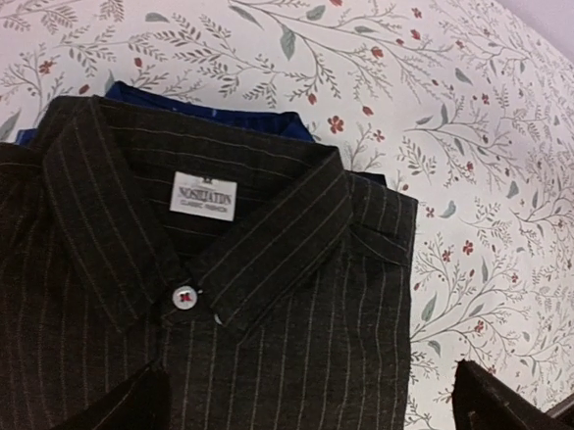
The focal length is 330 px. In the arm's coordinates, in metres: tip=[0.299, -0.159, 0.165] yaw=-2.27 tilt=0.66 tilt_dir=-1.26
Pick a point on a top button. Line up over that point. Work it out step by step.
Top button: pixel (183, 297)
Where the gripper would land: (260, 333)
Error right in the image ~ -0.036 m
Error up in the image ~ 0.019 m
Image right, in the arm's axes = (cos(yaw), sin(yaw)) = (cos(-2.27), sin(-2.27)) = (-0.644, -0.765)
Image up, in the arm's axes = (-sin(yaw), cos(yaw)) = (0.765, -0.644)
Move = error right * image right + error up * image up = -0.036 * (-0.644, -0.765) + 0.019 * (0.765, -0.644) = (0.038, 0.015) m
Goal = tip + move = (0.299, -0.159) + (0.038, 0.015) = (0.337, -0.144) m
Length of the move = sqrt(0.038**2 + 0.015**2) = 0.041 m
Already lined up (within 0.02 m)? 0.041 >= 0.02, so no
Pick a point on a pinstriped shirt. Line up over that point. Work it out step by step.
Pinstriped shirt: pixel (287, 360)
Where the gripper would land: (260, 333)
Error right in the image ~ 0.013 m
Error up in the image ~ -0.014 m
Image right, in the arm's axes = (cos(yaw), sin(yaw)) = (cos(-2.27), sin(-2.27)) = (-0.644, -0.765)
Image up, in the arm's axes = (-sin(yaw), cos(yaw)) = (0.765, -0.644)
Move = error right * image right + error up * image up = 0.013 * (-0.644, -0.765) + (-0.014) * (0.765, -0.644) = (-0.019, -0.001) m
Goal = tip + move = (0.299, -0.159) + (-0.019, -0.001) = (0.280, -0.160) m
Length of the move = sqrt((-0.019)**2 + (-0.001)**2) = 0.019 m
Already lined up (within 0.02 m)? 0.019 < 0.02, so yes
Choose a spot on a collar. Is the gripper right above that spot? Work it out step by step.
Collar: pixel (128, 263)
Where the gripper would land: (260, 333)
Error right in the image ~ -0.062 m
Error up in the image ~ 0.034 m
Image right, in the arm's axes = (cos(yaw), sin(yaw)) = (cos(-2.27), sin(-2.27)) = (-0.644, -0.765)
Image up, in the arm's axes = (-sin(yaw), cos(yaw)) = (0.765, -0.644)
Move = error right * image right + error up * image up = -0.062 * (-0.644, -0.765) + 0.034 * (0.765, -0.644) = (0.066, 0.026) m
Goal = tip + move = (0.299, -0.159) + (0.066, 0.026) = (0.365, -0.133) m
Length of the move = sqrt(0.066**2 + 0.026**2) = 0.071 m
Lined up (within 0.02 m)? 0.071 >= 0.02, so no
